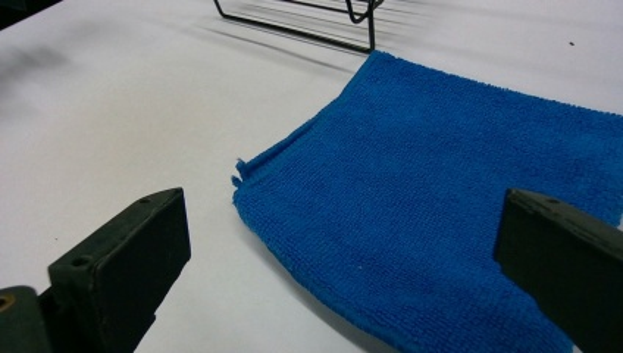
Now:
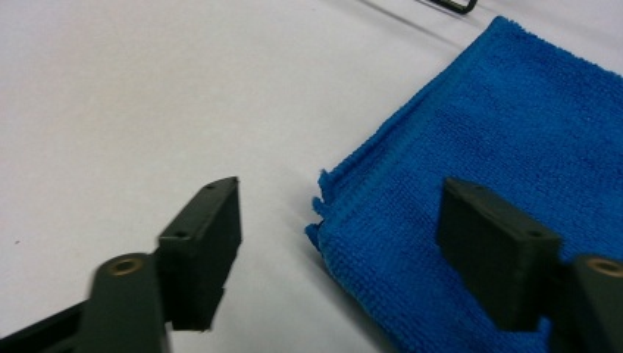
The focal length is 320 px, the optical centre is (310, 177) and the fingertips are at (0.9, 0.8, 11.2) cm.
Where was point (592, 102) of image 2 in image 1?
[440, 95]
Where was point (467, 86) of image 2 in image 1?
[351, 98]
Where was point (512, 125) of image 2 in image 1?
[382, 119]
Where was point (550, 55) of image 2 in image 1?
[410, 69]
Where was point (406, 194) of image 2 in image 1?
[298, 170]
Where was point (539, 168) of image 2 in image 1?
[398, 143]
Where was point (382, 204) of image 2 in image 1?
[280, 177]
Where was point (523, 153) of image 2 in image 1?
[387, 135]
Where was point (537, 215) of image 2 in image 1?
[392, 173]
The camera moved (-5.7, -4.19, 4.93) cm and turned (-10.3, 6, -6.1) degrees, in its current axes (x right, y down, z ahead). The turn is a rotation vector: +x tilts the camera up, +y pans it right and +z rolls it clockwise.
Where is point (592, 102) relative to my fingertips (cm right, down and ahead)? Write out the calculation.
In image 1: (440, 95)
Lens distortion: small
Corrected for the turn = (440, 95) rotated by (10.3, -6, 6.1) degrees = (420, 48)
Shift in x = 420 - 592 = -172 px
Pixels from centre = 420 - 310 = 110 px
Depth = (focal length * move right - pixels from centre * move ahead) / shift = (320 * (-5.7) - 110 * 4.93) / (-172) = (-1824 - 542.3) / (-172) = -2366.3 / (-172) = 13.8 cm
Right of the camera = (x - centre x) * depth / focal length = (592 - 310) * 13.8 / 320 = 12.2 cm
Down from the camera = (y - centre y) * depth / focal length = (102 - 177) * 13.8 / 320 = -3.2 cm
Offset = (right, down, depth) - fingertips = (12.2, -3.2, 13.8) - (0.9, 0.8, 11.2) = (11.3, -4.0, 2.6) cm
If I closed now, would that point be between the fingertips? no
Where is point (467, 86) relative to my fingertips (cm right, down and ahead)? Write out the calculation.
In image 1: (351, 98)
Lens distortion: small
Corrected for the turn = (351, 98) rotated by (10.3, -6, 6.1) degrees = (330, 38)
Shift in x = 330 - 467 = -137 px
Pixels from centre = 330 - 310 = 20 px
Depth = (focal length * move right - pixels from centre * move ahead) / shift = (320 * (-5.7) - 20 * 4.93) / (-137) = (-1824 - 98.6) / (-137) = -1922.6 / (-137) = 14.0 cm
Right of the camera = (x - centre x) * depth / focal length = (467 - 310) * 14.0 / 320 = 6.9 cm
Down from the camera = (y - centre y) * depth / focal length = (86 - 177) * 14.0 / 320 = -4.0 cm
Offset = (right, down, depth) - fingertips = (6.9, -4.0, 14.0) - (0.9, 0.8, 11.2) = (6.0, -4.8, 2.8) cm
If I closed now, would that point be between the fingertips? no
